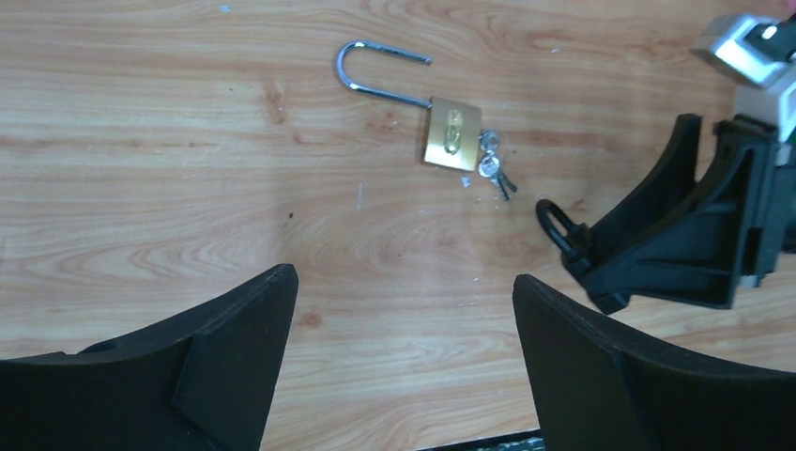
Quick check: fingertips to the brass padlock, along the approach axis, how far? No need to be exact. 21 centimetres
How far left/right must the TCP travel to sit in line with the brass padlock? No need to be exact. right 4 centimetres
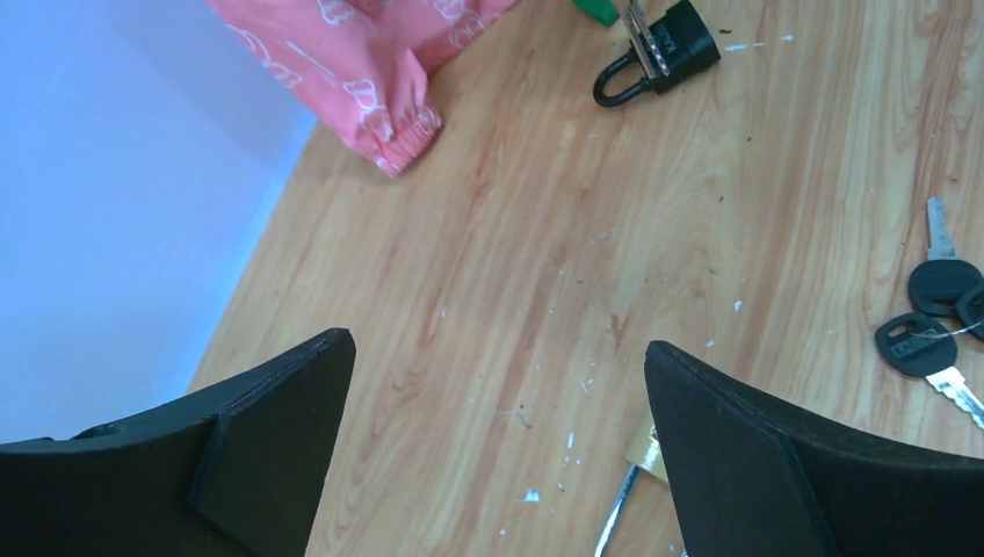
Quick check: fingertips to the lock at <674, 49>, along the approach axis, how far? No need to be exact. 27 centimetres
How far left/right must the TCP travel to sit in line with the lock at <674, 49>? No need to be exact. right 12 centimetres
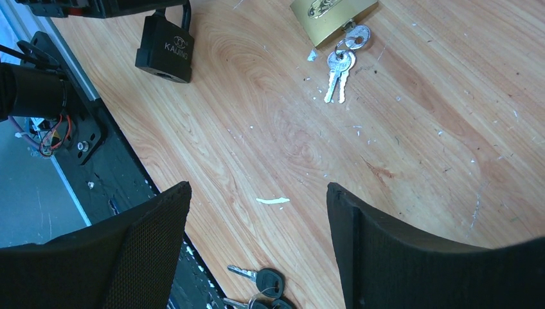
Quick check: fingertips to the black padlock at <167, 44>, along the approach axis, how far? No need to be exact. 16 centimetres
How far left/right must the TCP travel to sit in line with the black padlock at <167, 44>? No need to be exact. left 9 centimetres
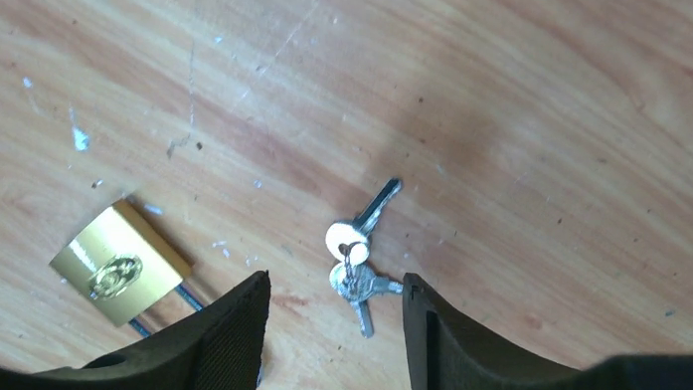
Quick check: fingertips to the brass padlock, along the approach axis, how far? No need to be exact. 3 centimetres
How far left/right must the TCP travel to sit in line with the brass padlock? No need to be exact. left 10 centimetres
